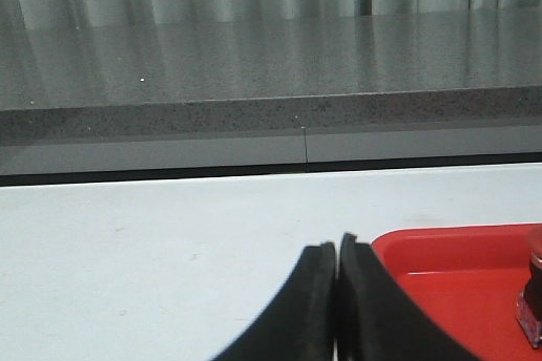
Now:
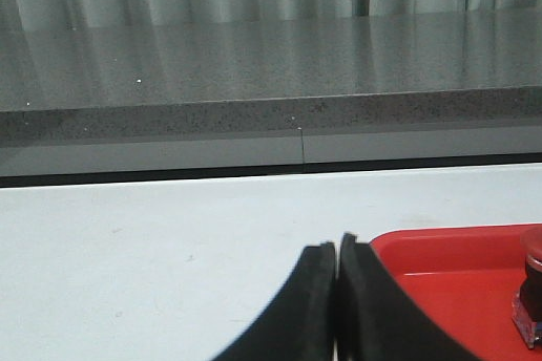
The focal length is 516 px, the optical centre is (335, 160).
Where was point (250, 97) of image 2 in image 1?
[253, 96]
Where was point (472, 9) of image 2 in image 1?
[475, 9]
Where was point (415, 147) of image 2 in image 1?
[418, 146]
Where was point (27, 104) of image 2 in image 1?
[31, 103]
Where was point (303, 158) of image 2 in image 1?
[306, 158]
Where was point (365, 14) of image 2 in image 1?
[367, 13]
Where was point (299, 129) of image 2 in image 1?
[303, 128]
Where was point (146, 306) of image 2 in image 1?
[150, 305]
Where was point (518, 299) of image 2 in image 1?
[522, 299]
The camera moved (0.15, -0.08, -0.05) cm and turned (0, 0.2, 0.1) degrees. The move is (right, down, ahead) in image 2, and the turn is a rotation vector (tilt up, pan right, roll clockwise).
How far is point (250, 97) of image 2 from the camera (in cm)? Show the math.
In image 1: (253, 96)
Lens distortion: small
Corrected for the turn = (253, 96) rotated by (0, -0.2, -0.1) degrees = (251, 96)
Parallax in x = 251 − 250 = 1 px, too small to triangulate
Estimated depth ≈ 60.7 cm
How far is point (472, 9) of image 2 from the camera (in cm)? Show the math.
In image 1: (475, 9)
Lens distortion: small
Corrected for the turn = (475, 9) rotated by (0, -0.2, -0.1) degrees = (473, 9)
Parallax in x = 473 − 472 = 1 px, too small to triangulate
Estimated depth ≈ 113.7 cm
